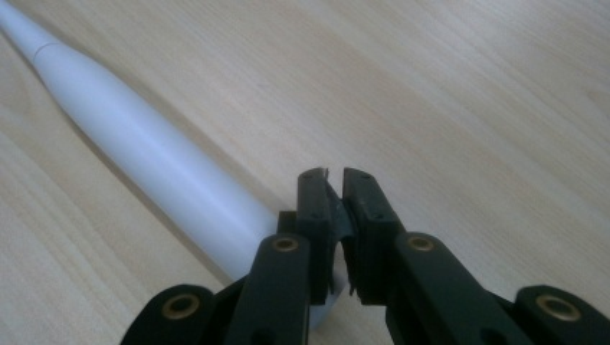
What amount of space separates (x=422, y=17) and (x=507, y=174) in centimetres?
9.5

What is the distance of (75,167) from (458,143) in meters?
0.170

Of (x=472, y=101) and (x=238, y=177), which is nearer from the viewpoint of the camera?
(x=238, y=177)

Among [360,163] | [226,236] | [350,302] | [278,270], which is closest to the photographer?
[278,270]

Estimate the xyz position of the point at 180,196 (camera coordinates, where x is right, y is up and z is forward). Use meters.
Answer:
(-0.047, -0.009, 0.118)

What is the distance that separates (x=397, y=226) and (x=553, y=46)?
0.169 meters

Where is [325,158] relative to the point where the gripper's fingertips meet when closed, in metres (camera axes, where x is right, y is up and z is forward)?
(0.001, 0.013, 0.027)

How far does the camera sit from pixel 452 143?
146mm

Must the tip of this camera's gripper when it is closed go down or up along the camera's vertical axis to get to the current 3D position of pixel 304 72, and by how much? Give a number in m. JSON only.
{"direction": "up", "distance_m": 0.056}

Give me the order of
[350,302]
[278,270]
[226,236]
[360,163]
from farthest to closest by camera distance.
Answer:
1. [360,163]
2. [350,302]
3. [226,236]
4. [278,270]

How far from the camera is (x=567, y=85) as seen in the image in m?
0.161

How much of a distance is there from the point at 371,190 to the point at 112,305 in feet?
0.341

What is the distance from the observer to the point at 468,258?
0.128m

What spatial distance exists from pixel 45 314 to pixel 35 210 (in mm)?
40

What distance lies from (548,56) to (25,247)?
10.26 inches

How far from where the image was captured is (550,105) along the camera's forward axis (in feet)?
0.513

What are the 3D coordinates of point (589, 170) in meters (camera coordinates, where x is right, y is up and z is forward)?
(0.133, 0.001, 0.145)

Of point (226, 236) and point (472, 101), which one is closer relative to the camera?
point (226, 236)

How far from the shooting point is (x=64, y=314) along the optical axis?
0.113m

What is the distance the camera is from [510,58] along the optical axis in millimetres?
166

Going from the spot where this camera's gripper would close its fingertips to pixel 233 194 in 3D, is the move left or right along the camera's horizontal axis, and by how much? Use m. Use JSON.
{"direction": "left", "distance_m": 0.034}

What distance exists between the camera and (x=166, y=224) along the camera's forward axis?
0.415ft

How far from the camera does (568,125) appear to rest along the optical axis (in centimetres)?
15.3

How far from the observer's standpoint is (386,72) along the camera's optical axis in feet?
0.516

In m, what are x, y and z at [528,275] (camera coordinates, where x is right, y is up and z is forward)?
(0.092, -0.042, 0.127)

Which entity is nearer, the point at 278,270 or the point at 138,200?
the point at 278,270

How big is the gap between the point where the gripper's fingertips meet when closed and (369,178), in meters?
0.022
